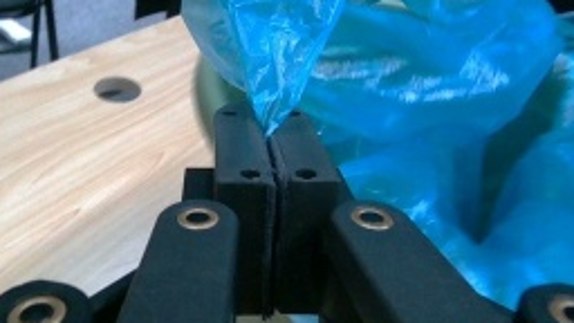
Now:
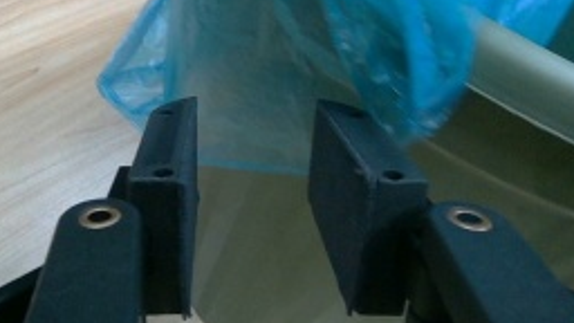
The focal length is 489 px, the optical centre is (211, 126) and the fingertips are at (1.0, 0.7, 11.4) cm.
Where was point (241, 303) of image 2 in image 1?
out of view
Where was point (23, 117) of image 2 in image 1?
[69, 257]
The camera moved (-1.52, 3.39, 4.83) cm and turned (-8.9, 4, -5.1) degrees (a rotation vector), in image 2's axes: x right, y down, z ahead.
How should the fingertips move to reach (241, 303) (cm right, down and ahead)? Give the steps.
Same point in image 1: out of view, so can't triangulate
Depth by eye ≈ 20.4 cm
Right of the camera = (x − centre x) × depth ÷ focal length = (241 − 211) × 20.4 ÷ 489 = 1.3 cm
Down from the camera = (y − centre y) × depth ÷ focal length = (303 − 126) × 20.4 ÷ 489 = 7.4 cm
Offset = (right, down, depth) − fingertips = (1.3, 7.4, 20.4) − (1.0, 0.7, 11.4) = (0.3, 6.7, 9.0) cm
If I closed now, would that point be between the fingertips? no
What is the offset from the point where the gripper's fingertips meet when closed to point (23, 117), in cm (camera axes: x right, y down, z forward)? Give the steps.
Same point in image 1: (69, 257)
Lens distortion: small
With the camera's turn undone = (69, 257) rotated by (8.9, -4, 5.1) degrees = (28, 166)
Disparity in y = 166 − 117 = 49 px
Pixels from centre = 166 − 126 = 40 px
Depth = (focal length × move down − pixels from centre × move ahead) ÷ disparity = (489 × 3.39 − 40 × 4.83) ÷ 49 = (1657.71 − 193.2) ÷ 49 = 1464.51 ÷ 49 = 29.9 cm
Right of the camera = (x − centre x) × depth ÷ focal length = (23 − 211) × 29.9 ÷ 489 = -11.5 cm
Down from the camera = (y − centre y) × depth ÷ focal length = (117 − 126) × 29.9 ÷ 489 = -0.6 cm
Offset = (right, down, depth) − fingertips = (-11.5, -0.6, 29.9) − (1.0, 0.7, 11.4) = (-12.5, -1.3, 18.5) cm
If I closed now, would that point be between the fingertips? no
